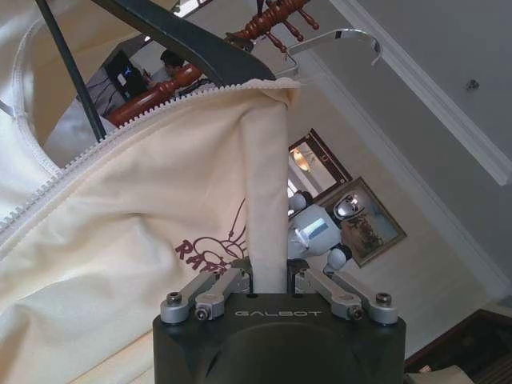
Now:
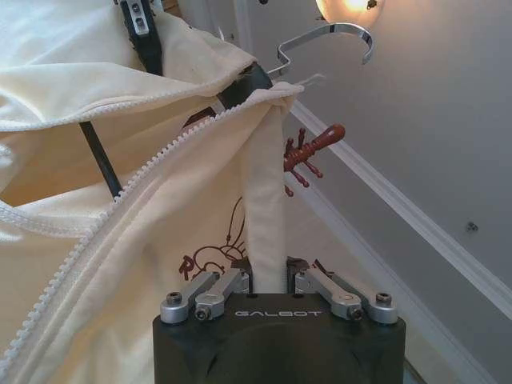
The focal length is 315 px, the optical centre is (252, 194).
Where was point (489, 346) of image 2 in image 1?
[464, 198]
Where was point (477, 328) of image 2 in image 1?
[457, 184]
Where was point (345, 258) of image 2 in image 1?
[340, 126]
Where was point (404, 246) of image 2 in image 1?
[400, 111]
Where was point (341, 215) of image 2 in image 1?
[339, 82]
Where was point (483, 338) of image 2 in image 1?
[461, 192]
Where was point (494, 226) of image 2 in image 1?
[495, 82]
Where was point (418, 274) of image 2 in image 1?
[410, 138]
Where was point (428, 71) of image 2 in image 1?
out of view
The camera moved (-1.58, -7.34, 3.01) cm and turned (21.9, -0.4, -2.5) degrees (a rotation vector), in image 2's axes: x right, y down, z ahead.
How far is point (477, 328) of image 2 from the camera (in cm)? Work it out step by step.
In image 1: (457, 184)
Lens distortion: small
Without the rotation = (457, 184) rotated by (-21.9, 0.4, 2.5) degrees = (472, 319)
Shift in y = 319 - 328 = -9 px, too small to triangulate
Estimated depth ~ 266.5 cm
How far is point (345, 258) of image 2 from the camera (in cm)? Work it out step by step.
In image 1: (340, 126)
Lens distortion: small
Without the rotation = (340, 126) rotated by (-21.9, 0.4, 2.5) degrees = (342, 252)
Shift in y = 252 - 258 = -6 px, too small to triangulate
Estimated depth ~ 365.9 cm
